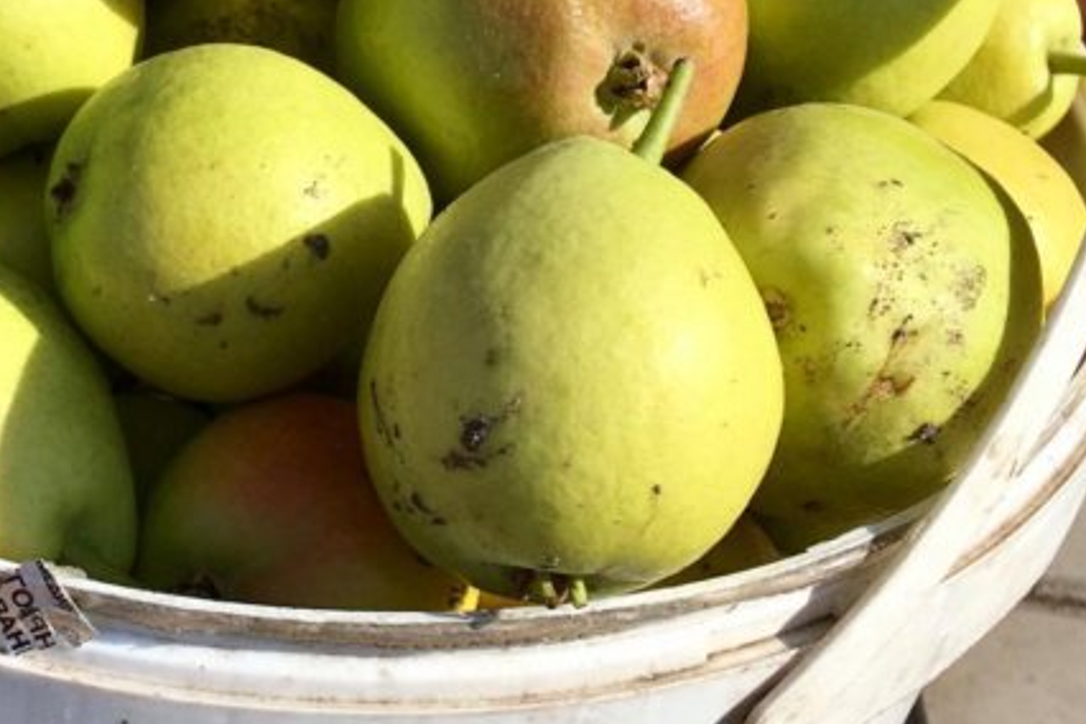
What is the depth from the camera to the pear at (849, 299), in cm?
35.8
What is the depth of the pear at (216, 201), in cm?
36.0
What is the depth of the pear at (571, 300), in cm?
31.8
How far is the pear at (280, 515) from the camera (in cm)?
35.2
